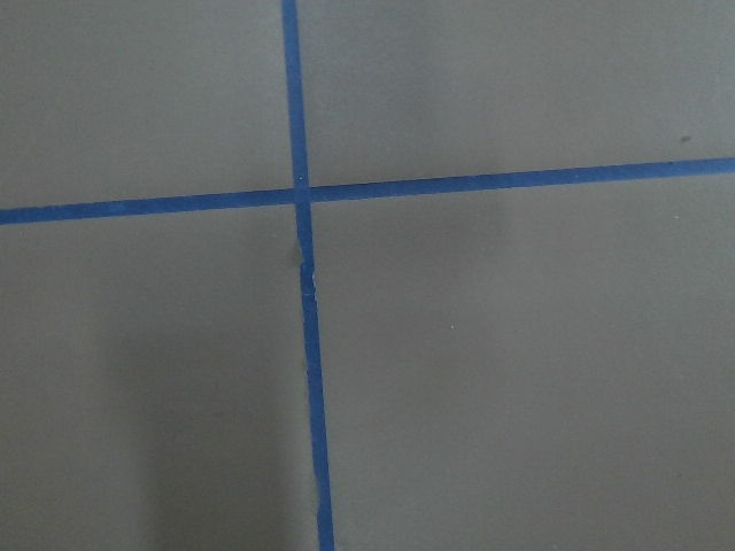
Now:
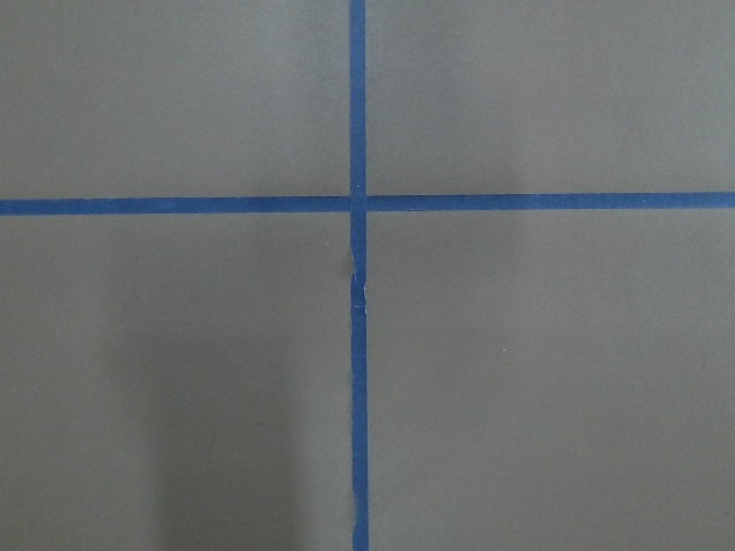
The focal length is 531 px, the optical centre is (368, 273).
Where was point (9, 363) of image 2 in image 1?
out of view
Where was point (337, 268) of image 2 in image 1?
[285, 258]
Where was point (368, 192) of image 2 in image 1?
[311, 183]
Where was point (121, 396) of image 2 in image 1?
[82, 397]
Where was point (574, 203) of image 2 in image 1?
[510, 182]
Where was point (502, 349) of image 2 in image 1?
[450, 326]
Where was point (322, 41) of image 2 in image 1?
[257, 42]
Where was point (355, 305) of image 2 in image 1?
[305, 294]
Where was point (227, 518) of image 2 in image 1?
[193, 509]
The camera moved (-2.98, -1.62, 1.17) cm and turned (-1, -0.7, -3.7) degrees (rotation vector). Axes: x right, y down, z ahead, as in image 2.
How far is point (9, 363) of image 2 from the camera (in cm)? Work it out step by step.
In image 1: out of view, so can't triangulate
Depth ~ 33.6 cm
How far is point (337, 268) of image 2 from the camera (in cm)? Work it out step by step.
In image 1: (285, 258)
Lens distortion: small
Without the rotation = (285, 258) rotated by (1, 0.7, 3.7) degrees = (293, 244)
Parallax in x = 293 - 337 = -44 px
Pixels from centre = 293 - 368 = -75 px
Depth = (focal length * move right - pixels from centre * move ahead) / parallax = (531 * (-2.98) - (-75) * 1.17) / (-44) = (-1582.38 - (-87.75)) / (-44) = -1494.63 / (-44) = 34.0 cm
